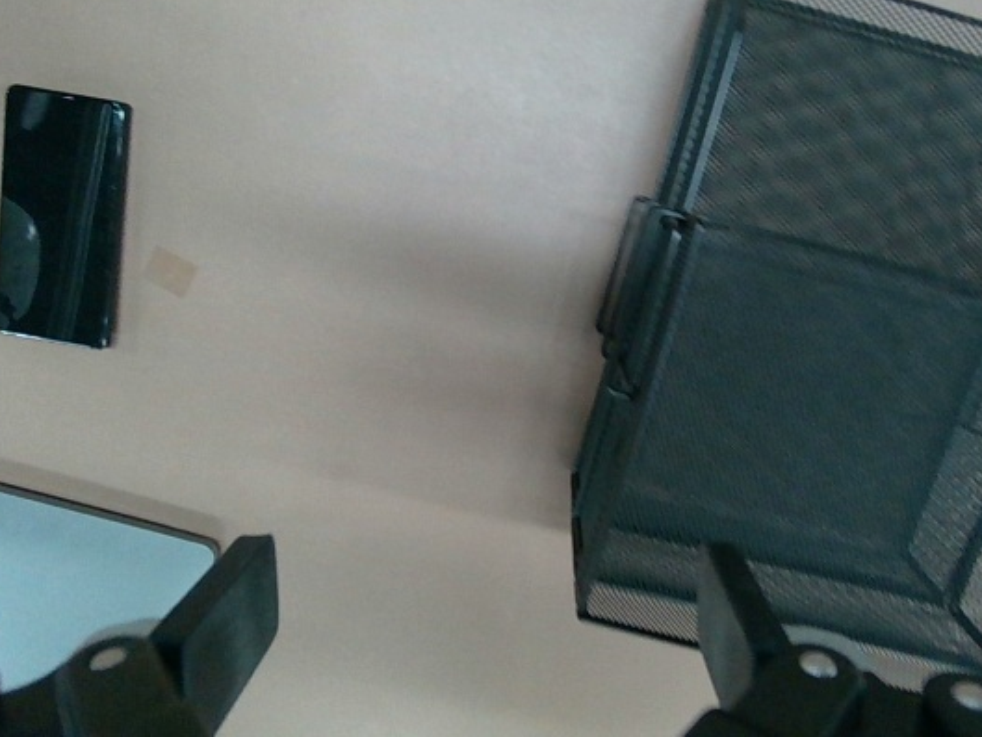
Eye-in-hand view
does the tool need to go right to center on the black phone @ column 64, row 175 No
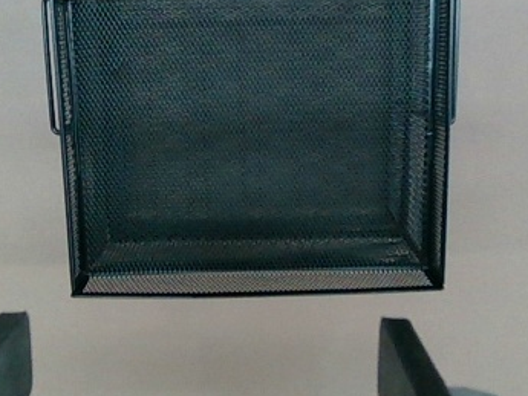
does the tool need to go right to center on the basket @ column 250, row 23 Yes
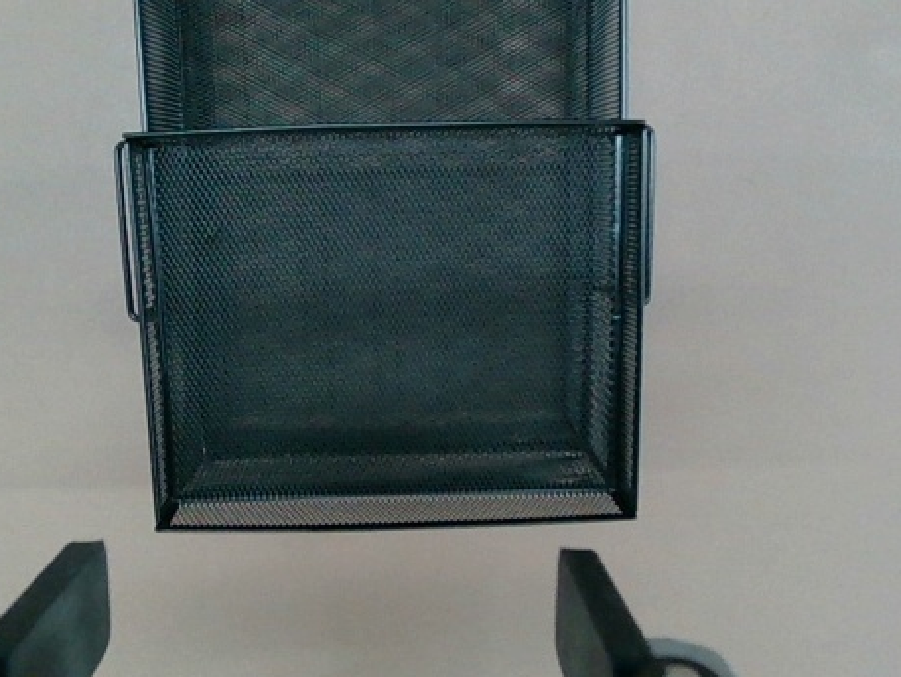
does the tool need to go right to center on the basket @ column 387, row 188 Yes
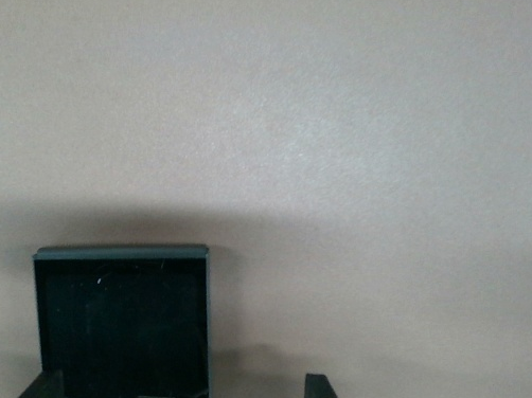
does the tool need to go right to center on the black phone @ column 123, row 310 No
